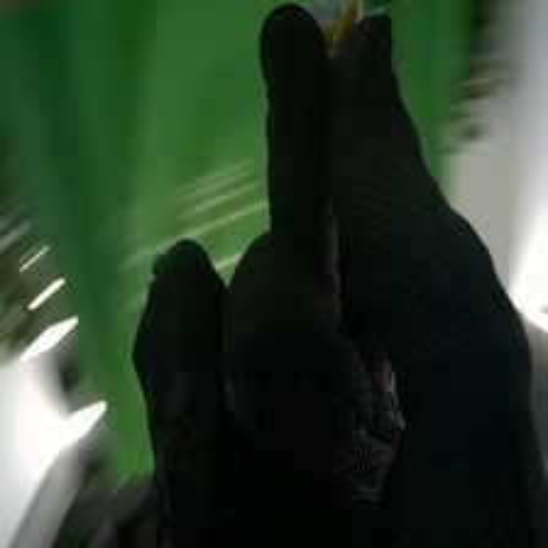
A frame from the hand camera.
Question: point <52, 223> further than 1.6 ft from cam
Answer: yes

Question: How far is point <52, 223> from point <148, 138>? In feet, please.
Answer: About 1.5 ft, straight-line.

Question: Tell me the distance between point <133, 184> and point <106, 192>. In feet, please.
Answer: Around 0.4 ft.

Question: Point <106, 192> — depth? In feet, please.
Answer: Somewhere near 4.0 ft.

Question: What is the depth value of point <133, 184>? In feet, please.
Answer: About 4.1 ft from the camera.

